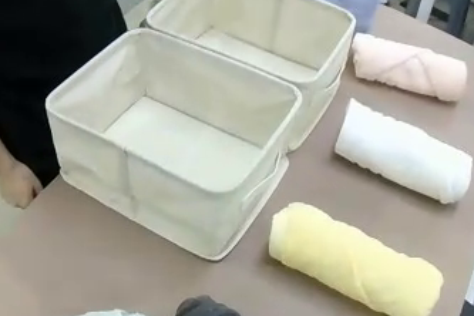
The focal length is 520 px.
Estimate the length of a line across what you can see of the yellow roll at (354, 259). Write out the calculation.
Actual size ~ 7.6 cm
Endpoints: (339, 291), (366, 235)
Size in the image = sqrt((366 - 339)**2 + (291 - 235)**2) = 62 px
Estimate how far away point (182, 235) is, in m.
0.655
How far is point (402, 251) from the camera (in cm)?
67.5
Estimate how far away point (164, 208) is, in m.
0.635
